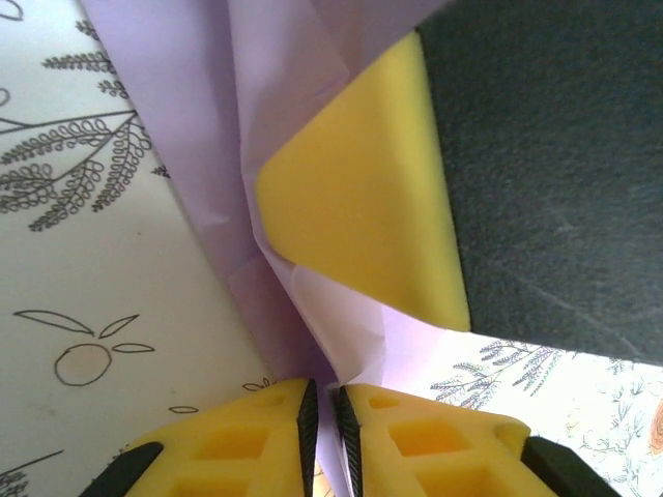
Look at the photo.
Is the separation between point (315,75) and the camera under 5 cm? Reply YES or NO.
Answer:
NO
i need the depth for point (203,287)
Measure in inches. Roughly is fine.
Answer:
Approximately 3 in.
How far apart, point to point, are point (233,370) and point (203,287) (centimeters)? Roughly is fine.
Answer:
That's roughly 2 cm.
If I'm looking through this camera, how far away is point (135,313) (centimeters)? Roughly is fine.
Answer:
Its depth is about 8 cm.
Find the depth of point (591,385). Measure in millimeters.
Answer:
Point (591,385) sits about 175 mm away.
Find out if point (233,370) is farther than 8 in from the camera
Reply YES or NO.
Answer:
NO
